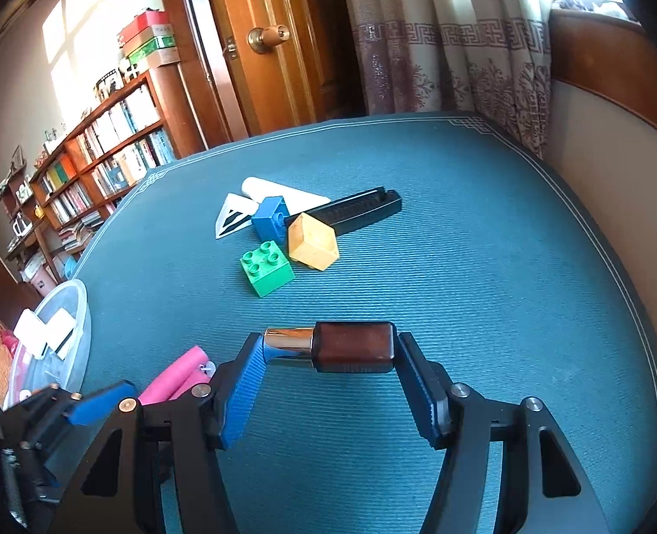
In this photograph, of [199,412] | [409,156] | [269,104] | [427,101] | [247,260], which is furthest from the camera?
[269,104]

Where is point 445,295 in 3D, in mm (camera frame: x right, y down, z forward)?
(76, 19, 162)

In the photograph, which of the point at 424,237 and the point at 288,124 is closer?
the point at 424,237

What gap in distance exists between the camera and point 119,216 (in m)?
0.389

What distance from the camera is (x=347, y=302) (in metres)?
0.174

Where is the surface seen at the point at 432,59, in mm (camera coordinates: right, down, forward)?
(204, -407, 374)

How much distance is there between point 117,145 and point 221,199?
125.4cm

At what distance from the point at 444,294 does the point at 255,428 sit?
14.3 centimetres

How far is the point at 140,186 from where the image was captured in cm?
46.6

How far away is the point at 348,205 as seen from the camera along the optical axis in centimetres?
22.0

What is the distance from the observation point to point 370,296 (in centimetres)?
17.3

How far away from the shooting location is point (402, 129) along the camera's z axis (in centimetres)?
37.1

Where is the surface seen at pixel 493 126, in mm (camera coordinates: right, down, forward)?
(289, -246, 351)

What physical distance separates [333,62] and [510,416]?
2.999 feet

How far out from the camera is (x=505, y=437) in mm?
58

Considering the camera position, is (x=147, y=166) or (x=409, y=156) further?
(x=147, y=166)

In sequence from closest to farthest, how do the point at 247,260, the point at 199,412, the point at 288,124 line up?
the point at 199,412
the point at 247,260
the point at 288,124

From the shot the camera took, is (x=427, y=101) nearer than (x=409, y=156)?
No

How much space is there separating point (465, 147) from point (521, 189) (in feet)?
0.376

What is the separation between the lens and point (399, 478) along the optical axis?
9.6cm

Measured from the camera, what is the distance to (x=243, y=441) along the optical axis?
0.121 m

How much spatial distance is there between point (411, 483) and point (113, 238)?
0.487 m

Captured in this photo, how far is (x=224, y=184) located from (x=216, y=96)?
3.395 feet
